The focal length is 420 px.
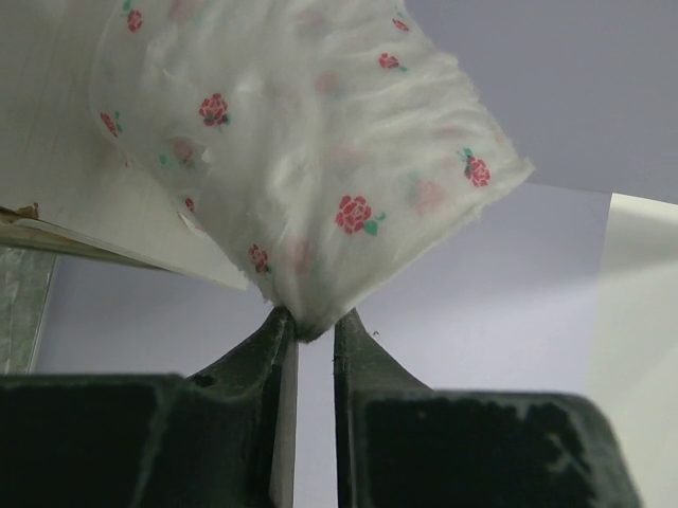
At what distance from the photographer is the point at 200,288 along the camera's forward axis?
26.99 inches

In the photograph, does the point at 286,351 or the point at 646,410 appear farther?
the point at 646,410

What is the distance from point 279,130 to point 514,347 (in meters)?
0.68

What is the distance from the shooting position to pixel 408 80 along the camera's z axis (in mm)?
118

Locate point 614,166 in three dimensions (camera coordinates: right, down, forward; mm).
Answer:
(421, -137, 623)

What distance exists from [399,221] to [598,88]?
49.3 centimetres

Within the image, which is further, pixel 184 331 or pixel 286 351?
pixel 184 331

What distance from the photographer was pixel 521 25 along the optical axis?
0.40 metres

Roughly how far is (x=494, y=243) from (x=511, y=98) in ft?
0.87

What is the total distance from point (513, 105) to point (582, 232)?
0.32m

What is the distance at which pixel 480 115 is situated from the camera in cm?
12.5

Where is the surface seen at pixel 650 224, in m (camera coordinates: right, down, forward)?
(0.557, -0.057, 0.729)

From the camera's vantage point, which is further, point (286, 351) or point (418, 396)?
point (286, 351)

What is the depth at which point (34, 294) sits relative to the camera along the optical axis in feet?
1.99

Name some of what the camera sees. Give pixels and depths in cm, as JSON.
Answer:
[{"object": "rose-printed roll", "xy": [319, 139], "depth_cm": 11.4}]

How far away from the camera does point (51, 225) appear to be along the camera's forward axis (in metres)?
0.15

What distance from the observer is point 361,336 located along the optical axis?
103 millimetres

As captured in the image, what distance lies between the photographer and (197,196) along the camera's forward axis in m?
0.12
